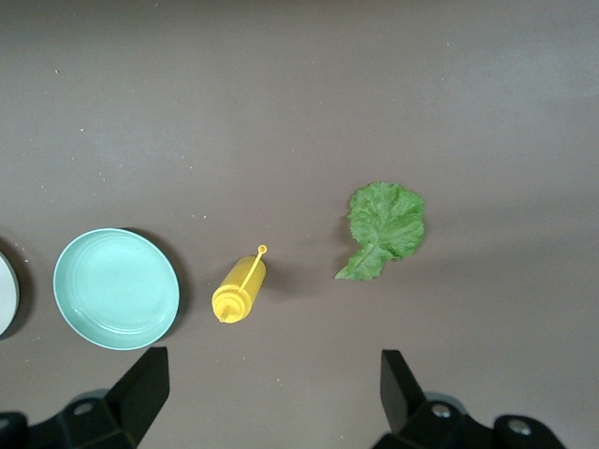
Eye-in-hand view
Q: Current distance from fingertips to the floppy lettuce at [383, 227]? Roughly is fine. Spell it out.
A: forty centimetres
